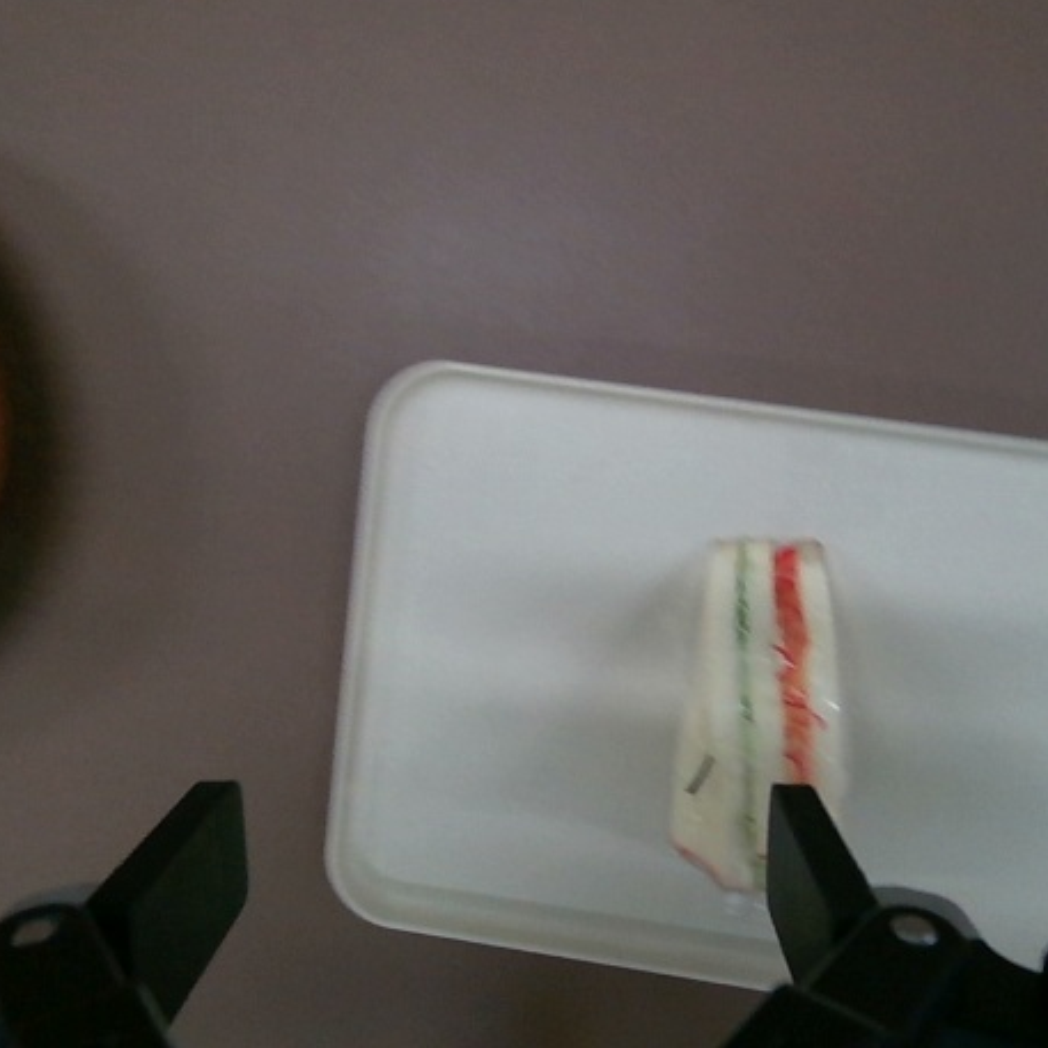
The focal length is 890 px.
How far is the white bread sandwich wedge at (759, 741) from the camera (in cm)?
36.0
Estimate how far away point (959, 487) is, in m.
0.38
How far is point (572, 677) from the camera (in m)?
0.41
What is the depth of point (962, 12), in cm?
36.4
